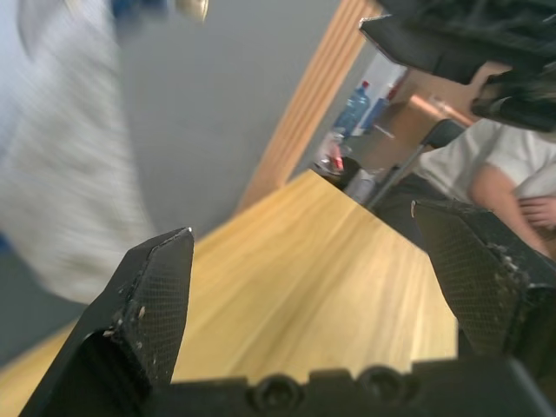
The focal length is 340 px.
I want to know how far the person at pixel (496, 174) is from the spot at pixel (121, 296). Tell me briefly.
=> About 106.9 centimeters.
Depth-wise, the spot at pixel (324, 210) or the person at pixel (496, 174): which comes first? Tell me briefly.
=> the spot at pixel (324, 210)
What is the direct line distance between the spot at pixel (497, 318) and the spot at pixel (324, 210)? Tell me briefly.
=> Approximately 42.5 centimeters.
